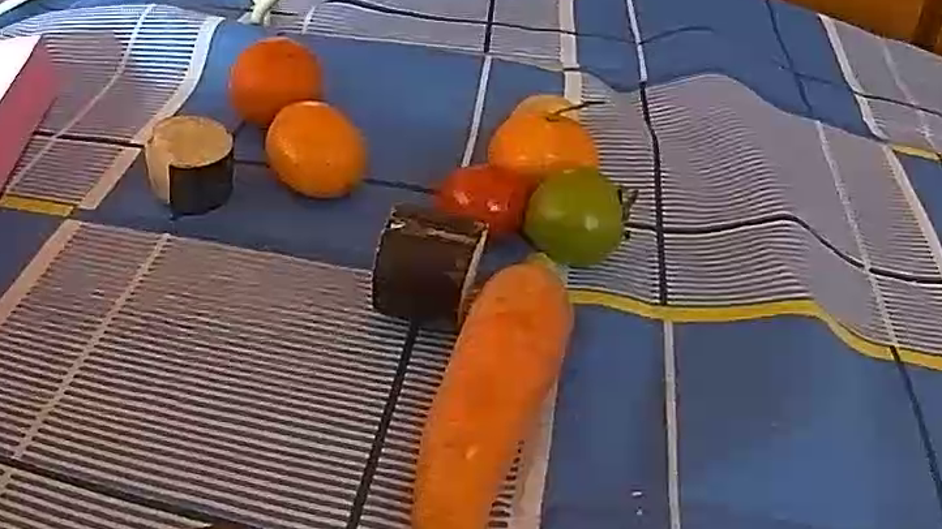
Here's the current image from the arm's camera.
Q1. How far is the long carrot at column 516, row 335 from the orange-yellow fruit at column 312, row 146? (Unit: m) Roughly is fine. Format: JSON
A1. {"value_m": 0.11}

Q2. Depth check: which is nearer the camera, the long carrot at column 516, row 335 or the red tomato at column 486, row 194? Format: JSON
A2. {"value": "long carrot"}

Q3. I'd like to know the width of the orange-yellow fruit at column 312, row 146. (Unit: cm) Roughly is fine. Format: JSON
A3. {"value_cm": 4}

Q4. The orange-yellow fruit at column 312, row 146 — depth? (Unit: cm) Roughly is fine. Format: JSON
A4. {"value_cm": 28}

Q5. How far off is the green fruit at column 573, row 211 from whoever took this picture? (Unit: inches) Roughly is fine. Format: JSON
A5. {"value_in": 10}

